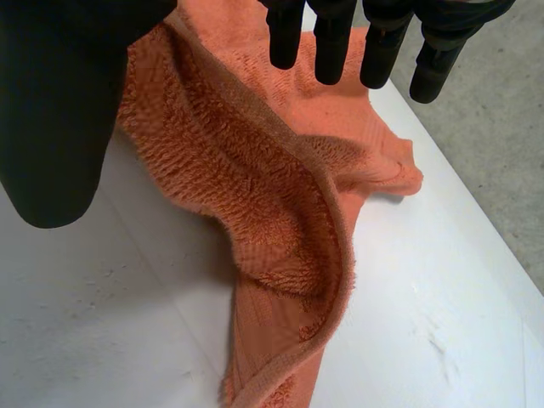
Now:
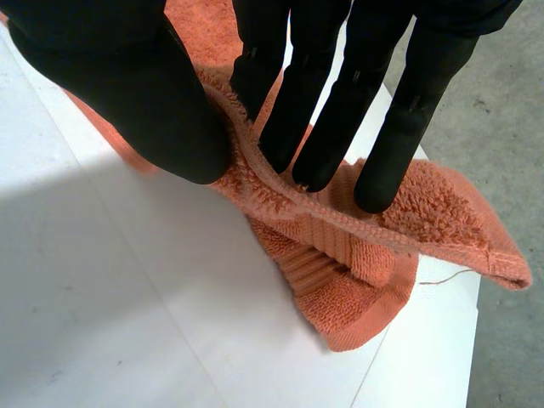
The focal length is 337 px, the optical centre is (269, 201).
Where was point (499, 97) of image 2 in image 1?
out of view
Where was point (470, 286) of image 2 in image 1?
out of view
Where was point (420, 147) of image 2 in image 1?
[480, 210]
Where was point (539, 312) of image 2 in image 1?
out of view
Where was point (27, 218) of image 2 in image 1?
out of view
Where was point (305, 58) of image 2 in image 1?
moved
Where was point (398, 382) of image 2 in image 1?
out of view
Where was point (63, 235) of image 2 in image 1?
out of view
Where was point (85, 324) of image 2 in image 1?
out of view
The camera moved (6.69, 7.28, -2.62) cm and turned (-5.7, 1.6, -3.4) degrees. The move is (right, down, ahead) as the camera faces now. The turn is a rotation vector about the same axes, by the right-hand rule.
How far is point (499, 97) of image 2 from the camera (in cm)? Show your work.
In image 1: out of view, so can't triangulate
Depth ≈ 49.0 cm
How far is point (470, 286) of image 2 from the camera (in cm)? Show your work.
In image 1: out of view, so can't triangulate
Depth ≈ 46.5 cm
